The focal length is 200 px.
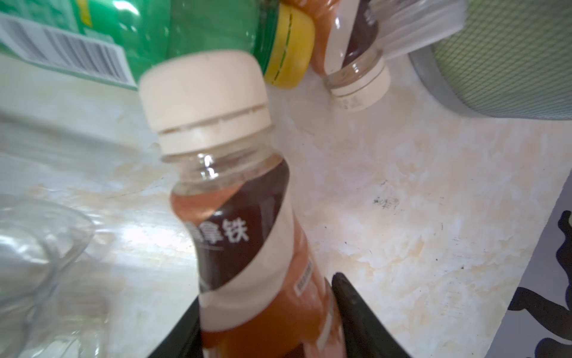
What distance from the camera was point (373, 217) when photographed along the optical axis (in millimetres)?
168

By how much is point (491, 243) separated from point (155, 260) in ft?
1.087

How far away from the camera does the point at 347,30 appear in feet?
0.309

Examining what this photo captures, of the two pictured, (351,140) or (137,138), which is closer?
(137,138)

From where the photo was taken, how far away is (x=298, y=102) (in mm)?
131

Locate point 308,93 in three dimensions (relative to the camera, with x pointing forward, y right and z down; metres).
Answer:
(0.132, 0.020, -0.047)

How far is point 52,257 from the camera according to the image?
10.8 cm

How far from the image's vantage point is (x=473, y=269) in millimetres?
223

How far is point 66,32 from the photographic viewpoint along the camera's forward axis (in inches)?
2.06

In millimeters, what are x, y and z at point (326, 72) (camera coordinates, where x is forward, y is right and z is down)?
(106, 26, -49)

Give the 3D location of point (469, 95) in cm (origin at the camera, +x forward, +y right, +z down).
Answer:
(14.9, 14.4, -5.2)

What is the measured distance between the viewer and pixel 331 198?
152 millimetres

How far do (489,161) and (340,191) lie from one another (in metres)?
0.169

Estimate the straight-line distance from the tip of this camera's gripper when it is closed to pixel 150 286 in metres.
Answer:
0.087

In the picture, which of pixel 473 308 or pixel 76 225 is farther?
pixel 473 308

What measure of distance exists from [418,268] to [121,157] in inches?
10.15

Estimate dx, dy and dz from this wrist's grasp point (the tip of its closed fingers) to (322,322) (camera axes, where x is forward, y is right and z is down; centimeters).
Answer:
(-3.2, 1.5, -0.6)

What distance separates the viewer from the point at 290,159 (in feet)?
0.448

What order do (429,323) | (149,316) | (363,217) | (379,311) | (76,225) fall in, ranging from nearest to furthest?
(76,225) → (149,316) → (363,217) → (379,311) → (429,323)

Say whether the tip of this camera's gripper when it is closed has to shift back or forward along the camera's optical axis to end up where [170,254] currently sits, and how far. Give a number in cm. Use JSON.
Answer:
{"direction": "forward", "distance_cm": 3.2}

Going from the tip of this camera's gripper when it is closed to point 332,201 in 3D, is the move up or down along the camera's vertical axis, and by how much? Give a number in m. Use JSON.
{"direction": "up", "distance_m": 0.028}

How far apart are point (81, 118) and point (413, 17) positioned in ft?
0.565

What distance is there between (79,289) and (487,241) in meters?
0.362

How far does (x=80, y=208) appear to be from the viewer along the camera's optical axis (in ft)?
0.354

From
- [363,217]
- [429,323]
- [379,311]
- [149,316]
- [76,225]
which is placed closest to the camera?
[76,225]

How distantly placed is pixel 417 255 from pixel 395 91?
145 mm

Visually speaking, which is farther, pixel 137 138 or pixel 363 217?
pixel 363 217
